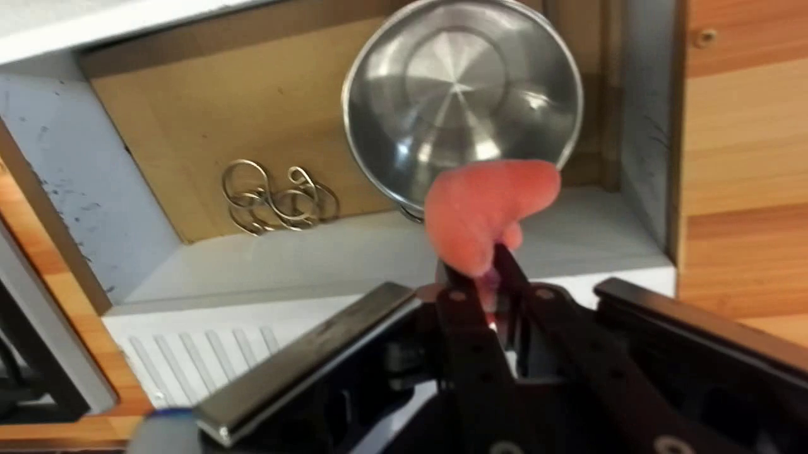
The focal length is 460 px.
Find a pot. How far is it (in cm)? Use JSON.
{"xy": [452, 89], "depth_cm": 25.8}
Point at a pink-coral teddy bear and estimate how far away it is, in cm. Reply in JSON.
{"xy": [485, 202], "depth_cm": 15.1}
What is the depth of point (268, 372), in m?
0.095
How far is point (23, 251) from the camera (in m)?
0.270
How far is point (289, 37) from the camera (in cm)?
27.6
